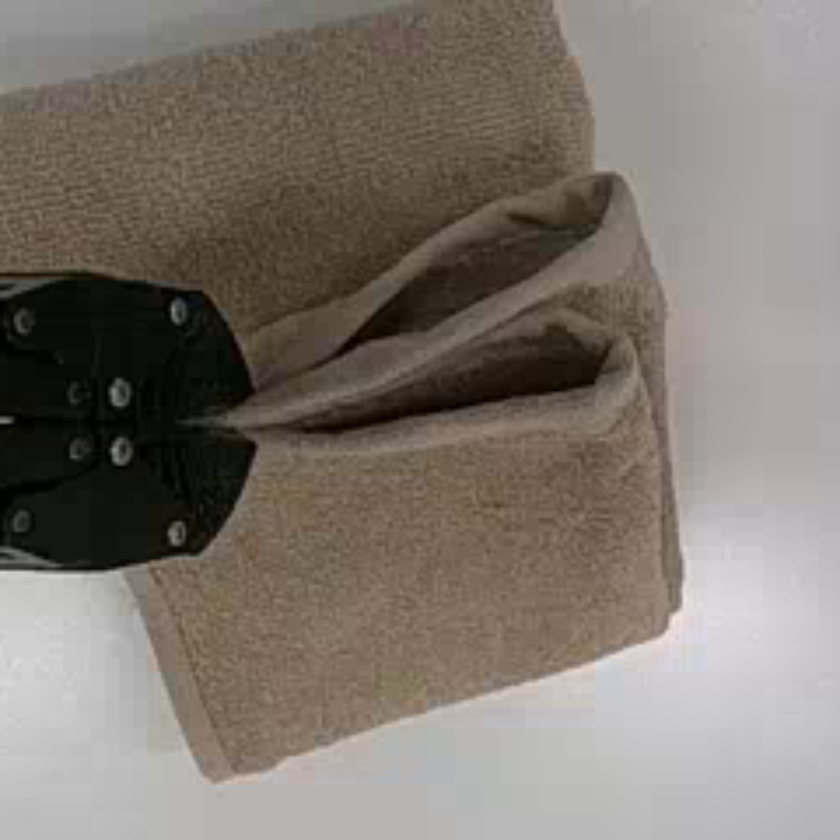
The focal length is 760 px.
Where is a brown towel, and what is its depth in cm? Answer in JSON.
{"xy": [442, 558], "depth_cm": 25.1}
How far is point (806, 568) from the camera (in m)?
0.339
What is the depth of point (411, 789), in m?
0.332
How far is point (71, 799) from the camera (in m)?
0.290
